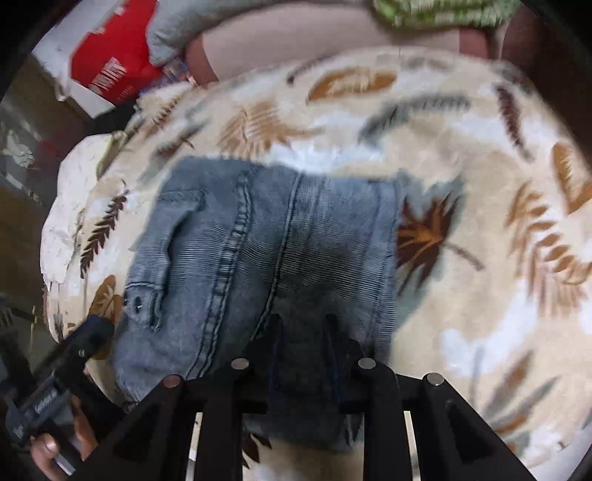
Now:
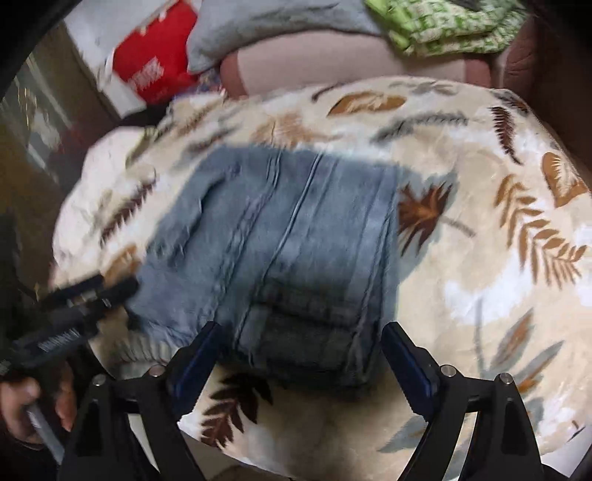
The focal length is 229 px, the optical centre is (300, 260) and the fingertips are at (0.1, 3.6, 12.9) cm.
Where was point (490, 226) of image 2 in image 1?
[499, 255]
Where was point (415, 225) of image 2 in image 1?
[415, 257]
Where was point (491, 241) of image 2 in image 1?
[499, 274]
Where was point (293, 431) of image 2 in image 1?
[294, 470]
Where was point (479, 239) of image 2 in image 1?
[487, 273]
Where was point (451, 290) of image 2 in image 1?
[453, 339]
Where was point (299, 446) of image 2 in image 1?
out of view
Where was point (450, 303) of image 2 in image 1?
[449, 355]
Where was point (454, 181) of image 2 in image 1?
[461, 192]
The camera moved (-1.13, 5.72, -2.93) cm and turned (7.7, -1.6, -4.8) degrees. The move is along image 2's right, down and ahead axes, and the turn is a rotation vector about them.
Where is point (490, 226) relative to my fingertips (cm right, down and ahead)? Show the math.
In image 1: (499, 255)
Lens distortion: too large to triangulate
Depth ≈ 15.8 cm
Right of the camera ≈ 17.9 cm
Down from the camera ≈ -3.2 cm
From the fingertips = (right, down, depth) - fingertips = (17.9, -3.2, 15.8) - (0.1, 3.6, 12.9) = (17.8, -6.8, 2.9) cm
Between the fingers? no
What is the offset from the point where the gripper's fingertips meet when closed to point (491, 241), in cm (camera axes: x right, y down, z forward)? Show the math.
In image 1: (499, 274)
Lens distortion: too large to triangulate
Depth ≈ 15.3 cm
Right of the camera ≈ 17.3 cm
Down from the camera ≈ -1.7 cm
From the fingertips = (right, down, depth) - fingertips = (17.3, -1.7, 15.3) - (0.1, 3.6, 12.9) = (17.2, -5.3, 2.4) cm
Between the fingers? no
